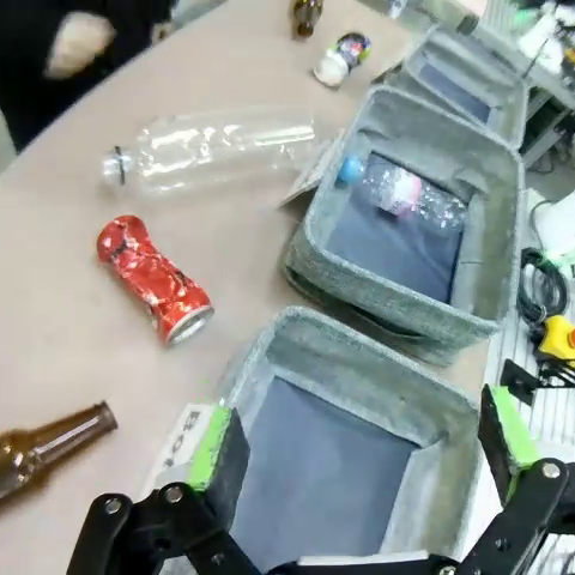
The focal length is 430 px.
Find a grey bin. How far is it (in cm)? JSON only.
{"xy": [419, 328], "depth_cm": 42.3}
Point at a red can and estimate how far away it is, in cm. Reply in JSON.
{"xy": [180, 304], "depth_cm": 34.6}
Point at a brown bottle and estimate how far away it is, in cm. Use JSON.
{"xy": [10, 464], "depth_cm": 23.4}
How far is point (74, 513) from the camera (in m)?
0.277
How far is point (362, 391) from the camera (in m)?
0.422
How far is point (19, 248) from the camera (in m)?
0.341
